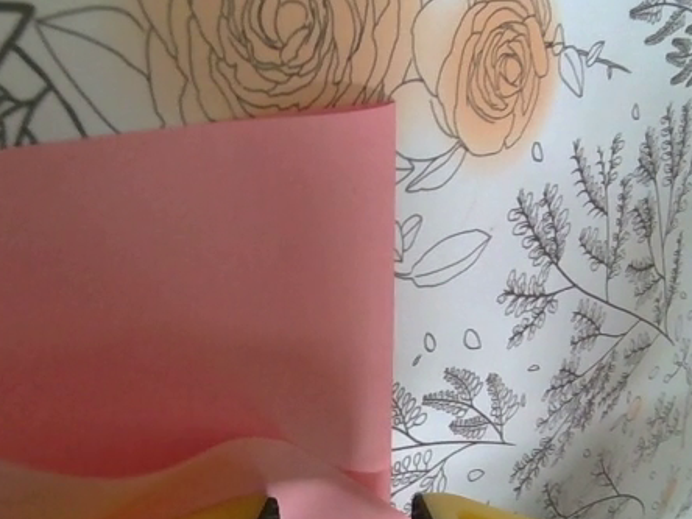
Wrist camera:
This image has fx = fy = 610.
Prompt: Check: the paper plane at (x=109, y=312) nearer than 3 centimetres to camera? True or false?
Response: False

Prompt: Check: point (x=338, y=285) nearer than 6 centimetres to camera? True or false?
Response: False

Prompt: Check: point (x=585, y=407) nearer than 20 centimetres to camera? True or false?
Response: True

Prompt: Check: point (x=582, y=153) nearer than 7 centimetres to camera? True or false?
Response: False

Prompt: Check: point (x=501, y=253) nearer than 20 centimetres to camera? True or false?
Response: True

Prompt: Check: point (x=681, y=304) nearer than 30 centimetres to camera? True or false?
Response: True

